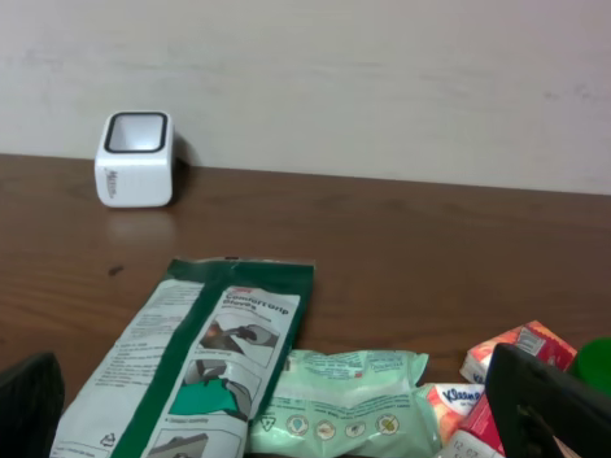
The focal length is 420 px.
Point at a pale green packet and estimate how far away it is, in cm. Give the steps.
Pixel: (347, 408)
Endpoints: (269, 405), (428, 405)
Size in the image = 428 − 269 = 159 px
Real size ≈ 9.5 cm
Depth = focal length × real size / size in the image = 420 × 9.5 / 159 = 25.1 cm
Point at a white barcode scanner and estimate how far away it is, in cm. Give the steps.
Pixel: (134, 157)
Endpoints: (96, 159), (173, 159)
Size in the image = 173 − 96 = 77 px
Real size ≈ 8.8 cm
Depth = focal length × real size / size in the image = 420 × 8.8 / 77 = 48.0 cm
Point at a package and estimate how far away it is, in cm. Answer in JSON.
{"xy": [174, 393], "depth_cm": 25.6}
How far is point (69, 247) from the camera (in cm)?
43.6
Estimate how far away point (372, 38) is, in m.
0.519
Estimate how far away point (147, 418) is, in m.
0.246
